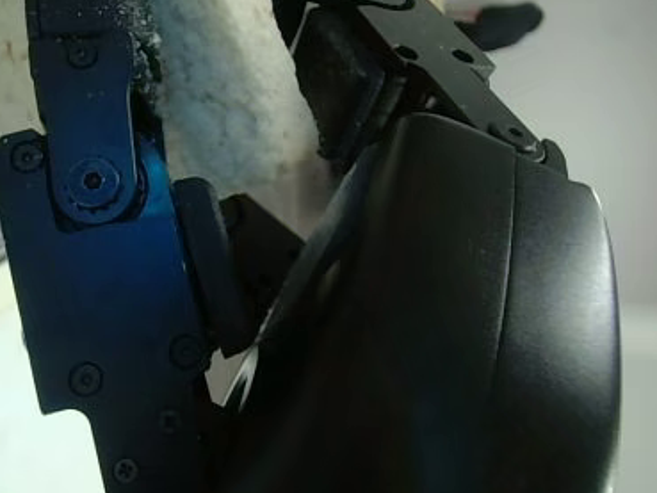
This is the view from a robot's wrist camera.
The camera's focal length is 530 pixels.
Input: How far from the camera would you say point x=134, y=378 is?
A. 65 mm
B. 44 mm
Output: A
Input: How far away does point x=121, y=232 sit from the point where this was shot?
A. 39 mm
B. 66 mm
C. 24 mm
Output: B
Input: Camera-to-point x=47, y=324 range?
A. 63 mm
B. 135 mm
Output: A
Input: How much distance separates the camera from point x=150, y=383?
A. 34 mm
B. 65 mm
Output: B
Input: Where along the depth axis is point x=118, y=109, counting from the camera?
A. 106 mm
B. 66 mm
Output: B
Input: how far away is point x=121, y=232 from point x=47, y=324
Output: 15 mm.
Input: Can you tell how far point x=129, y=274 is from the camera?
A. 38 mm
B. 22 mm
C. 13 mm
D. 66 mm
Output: D
